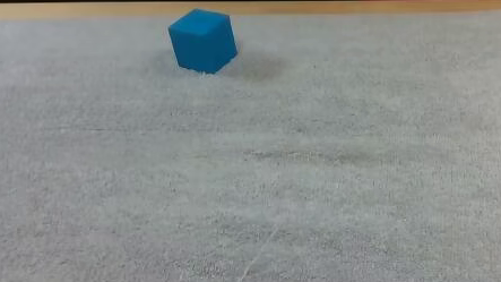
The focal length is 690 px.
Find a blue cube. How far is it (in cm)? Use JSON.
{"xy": [204, 45], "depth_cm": 61.0}
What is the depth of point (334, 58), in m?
0.634
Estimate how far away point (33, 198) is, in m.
0.518
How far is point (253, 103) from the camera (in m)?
0.588
